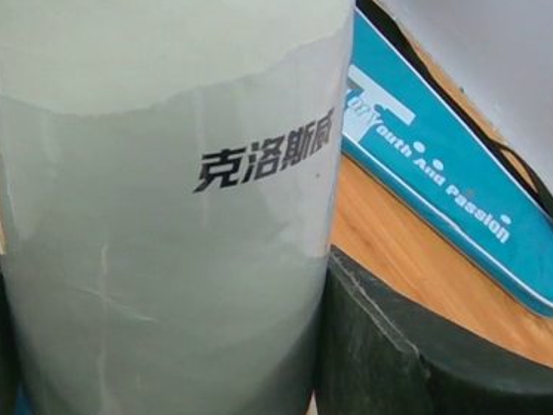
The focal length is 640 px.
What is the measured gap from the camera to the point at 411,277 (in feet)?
1.869

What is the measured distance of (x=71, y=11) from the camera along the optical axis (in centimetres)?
7.3

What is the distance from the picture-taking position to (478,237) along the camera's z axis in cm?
60.6

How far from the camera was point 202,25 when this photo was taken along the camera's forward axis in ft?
0.251

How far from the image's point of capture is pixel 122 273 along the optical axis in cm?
9.2

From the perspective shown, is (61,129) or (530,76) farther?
(530,76)

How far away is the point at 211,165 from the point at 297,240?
0.024 metres

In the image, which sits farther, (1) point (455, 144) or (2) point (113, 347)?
(1) point (455, 144)

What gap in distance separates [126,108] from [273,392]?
0.062 meters

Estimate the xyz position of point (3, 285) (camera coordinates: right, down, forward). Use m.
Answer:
(-0.052, 0.015, 0.116)

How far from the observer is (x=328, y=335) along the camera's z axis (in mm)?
120

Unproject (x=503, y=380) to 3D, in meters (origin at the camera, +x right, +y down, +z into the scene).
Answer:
(0.024, 0.018, 0.074)

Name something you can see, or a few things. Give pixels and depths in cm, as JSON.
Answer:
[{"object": "bag", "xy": [432, 171], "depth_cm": 62.9}, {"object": "tube", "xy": [150, 125], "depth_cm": 8.1}]

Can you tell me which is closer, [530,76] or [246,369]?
[246,369]

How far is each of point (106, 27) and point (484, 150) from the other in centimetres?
64.9

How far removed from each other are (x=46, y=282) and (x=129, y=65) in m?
0.040

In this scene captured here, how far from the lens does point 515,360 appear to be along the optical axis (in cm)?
8.6

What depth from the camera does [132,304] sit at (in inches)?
3.75
